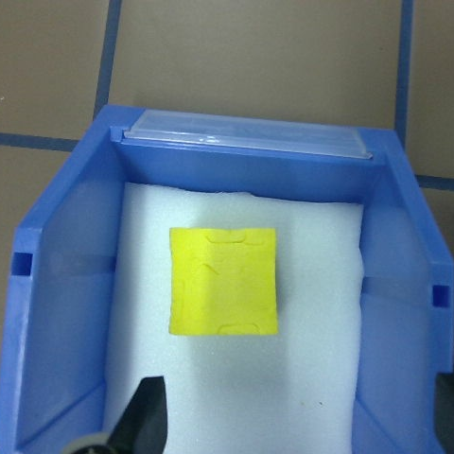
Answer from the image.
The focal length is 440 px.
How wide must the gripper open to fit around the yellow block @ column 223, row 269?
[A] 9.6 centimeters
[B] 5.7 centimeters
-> [B] 5.7 centimeters
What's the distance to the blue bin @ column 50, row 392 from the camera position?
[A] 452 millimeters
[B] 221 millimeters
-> [B] 221 millimeters
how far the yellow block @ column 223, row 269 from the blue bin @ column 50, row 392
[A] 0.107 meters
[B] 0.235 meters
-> [A] 0.107 meters
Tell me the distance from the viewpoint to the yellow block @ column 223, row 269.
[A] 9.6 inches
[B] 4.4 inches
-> [A] 9.6 inches
